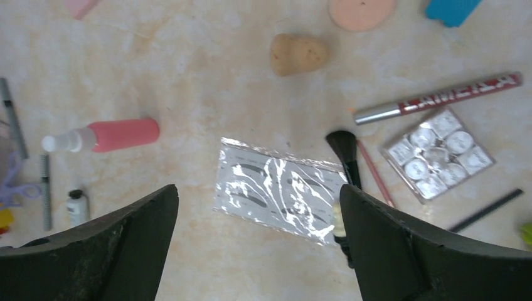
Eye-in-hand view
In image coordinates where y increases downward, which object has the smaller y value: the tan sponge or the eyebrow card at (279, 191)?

the tan sponge

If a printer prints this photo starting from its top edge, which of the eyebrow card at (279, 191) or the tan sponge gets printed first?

the tan sponge

